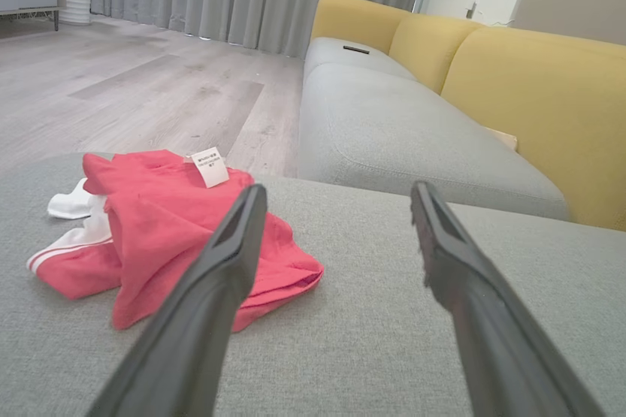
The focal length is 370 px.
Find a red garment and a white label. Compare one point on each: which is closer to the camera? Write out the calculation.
Red garment: at (167, 211), depth: about 26.0 cm
White label: at (207, 160), depth: about 33.8 cm
Depths: 26.0 < 33.8
Closer: red garment
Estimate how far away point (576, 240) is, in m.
0.507
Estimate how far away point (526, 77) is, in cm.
112.2
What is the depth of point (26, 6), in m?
2.117
